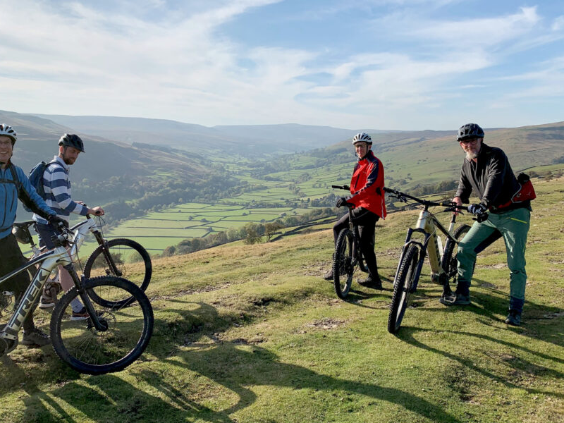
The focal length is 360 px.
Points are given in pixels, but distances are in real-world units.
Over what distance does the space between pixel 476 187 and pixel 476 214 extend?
1.00 meters

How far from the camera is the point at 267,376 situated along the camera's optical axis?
5.39 metres

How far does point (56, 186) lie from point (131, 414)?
4.62 m

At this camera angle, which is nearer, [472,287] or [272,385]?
[272,385]

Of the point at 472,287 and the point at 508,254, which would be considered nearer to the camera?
the point at 508,254

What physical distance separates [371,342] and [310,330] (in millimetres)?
1169

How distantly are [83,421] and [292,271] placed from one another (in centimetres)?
898

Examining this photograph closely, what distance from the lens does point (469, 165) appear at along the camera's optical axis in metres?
7.81

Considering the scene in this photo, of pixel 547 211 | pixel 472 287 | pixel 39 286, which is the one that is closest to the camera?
pixel 39 286

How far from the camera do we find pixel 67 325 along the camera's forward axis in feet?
22.2

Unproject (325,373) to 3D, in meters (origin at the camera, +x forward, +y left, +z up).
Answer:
(5.39, -0.63, -2.39)

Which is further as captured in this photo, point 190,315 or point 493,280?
point 493,280

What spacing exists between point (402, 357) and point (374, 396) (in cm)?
126

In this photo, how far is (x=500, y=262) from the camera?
1224cm

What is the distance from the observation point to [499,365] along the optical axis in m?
5.68

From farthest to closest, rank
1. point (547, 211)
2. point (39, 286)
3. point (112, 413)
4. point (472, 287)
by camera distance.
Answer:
point (547, 211), point (472, 287), point (39, 286), point (112, 413)

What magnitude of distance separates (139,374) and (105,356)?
3.01ft

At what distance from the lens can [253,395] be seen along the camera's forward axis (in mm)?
4909

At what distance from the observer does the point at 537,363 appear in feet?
18.9

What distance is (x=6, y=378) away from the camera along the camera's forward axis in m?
4.94

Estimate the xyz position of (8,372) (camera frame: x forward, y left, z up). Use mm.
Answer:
(5060, 4015, -2369)

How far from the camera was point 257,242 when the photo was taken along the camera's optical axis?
3248 cm

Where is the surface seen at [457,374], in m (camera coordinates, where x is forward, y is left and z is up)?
(5.36, -2.51, -2.35)
